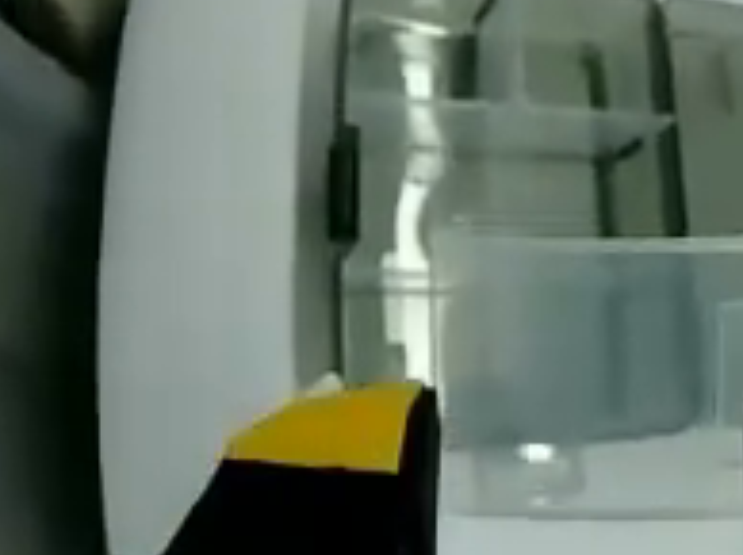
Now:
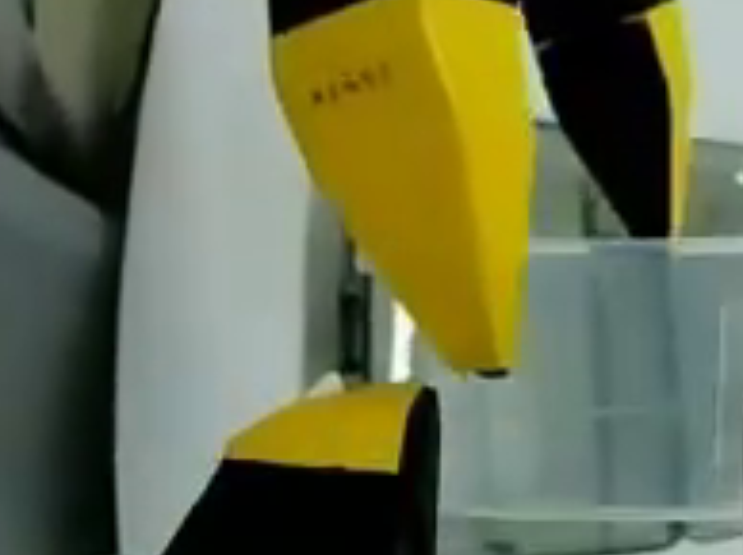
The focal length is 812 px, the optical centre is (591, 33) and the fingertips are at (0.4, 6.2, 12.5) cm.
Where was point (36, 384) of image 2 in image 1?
[14, 262]
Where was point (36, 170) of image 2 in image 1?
[19, 35]
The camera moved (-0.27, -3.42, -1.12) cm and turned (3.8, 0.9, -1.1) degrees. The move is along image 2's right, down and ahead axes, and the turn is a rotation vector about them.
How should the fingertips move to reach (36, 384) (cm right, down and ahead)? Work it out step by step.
In image 1: (14, 262)
Lens distortion: too large to triangulate
Depth ≈ 20.9 cm
Right of the camera ≈ -18.8 cm
Down from the camera ≈ 11.9 cm
Offset = (right, down, depth) - fingertips = (-18.8, 11.9, 20.9) - (0.4, 6.2, 12.5) = (-19.2, 5.7, 8.4) cm
Is that point where the fingertips would close? no
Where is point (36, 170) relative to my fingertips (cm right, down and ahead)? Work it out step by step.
In image 1: (19, 35)
Lens distortion: too large to triangulate
Depth ≈ 22.0 cm
Right of the camera ≈ -18.3 cm
Down from the camera ≈ 4.5 cm
Offset = (right, down, depth) - fingertips = (-18.3, 4.5, 22.0) - (0.4, 6.2, 12.5) = (-18.7, -1.7, 9.5) cm
Is that point where the fingertips would close? no
